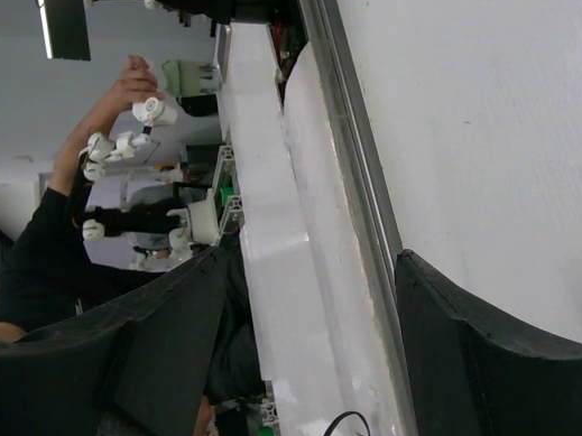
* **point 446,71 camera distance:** 26.7cm
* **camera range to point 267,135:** 70.0cm
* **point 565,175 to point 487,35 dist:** 9.2cm
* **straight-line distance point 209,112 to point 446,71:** 268.5cm
